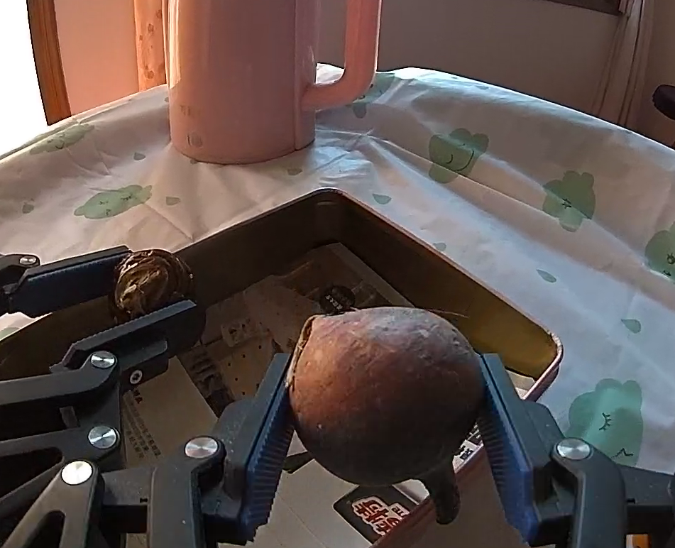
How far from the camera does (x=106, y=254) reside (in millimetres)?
155

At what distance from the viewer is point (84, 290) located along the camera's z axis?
0.148 meters

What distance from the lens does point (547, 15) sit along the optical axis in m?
1.365

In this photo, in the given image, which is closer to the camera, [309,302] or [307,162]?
[309,302]

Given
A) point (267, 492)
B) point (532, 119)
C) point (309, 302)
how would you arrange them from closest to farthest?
point (267, 492) < point (309, 302) < point (532, 119)

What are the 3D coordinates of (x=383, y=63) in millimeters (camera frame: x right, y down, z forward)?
(129, -635, 1203)

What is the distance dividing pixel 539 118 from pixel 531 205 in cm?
8.8

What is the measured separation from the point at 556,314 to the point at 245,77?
10.93 inches

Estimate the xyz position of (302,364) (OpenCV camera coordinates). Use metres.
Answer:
(-0.008, 0.021, 0.098)

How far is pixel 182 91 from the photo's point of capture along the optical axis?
1.077 ft

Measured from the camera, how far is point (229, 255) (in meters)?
0.212

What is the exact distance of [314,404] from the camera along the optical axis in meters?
0.091

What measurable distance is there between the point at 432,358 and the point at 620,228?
261mm

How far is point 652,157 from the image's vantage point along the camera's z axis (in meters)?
0.263

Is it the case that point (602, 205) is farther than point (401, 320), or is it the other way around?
point (602, 205)

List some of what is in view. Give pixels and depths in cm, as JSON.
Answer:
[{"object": "small fruit", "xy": [152, 280], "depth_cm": 14.5}, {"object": "larger round purple-brown fruit", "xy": [386, 402], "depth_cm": 8.5}]

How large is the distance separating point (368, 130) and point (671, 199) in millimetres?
262

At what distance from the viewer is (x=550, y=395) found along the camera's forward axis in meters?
0.185
